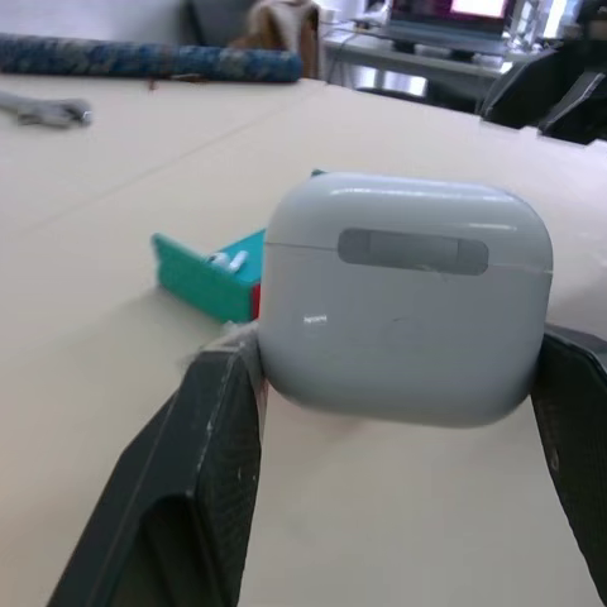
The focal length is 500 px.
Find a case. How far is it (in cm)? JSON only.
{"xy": [406, 297], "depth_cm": 8.6}
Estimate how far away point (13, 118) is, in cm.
47.7
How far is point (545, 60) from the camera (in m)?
0.21
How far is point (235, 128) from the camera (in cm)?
54.4
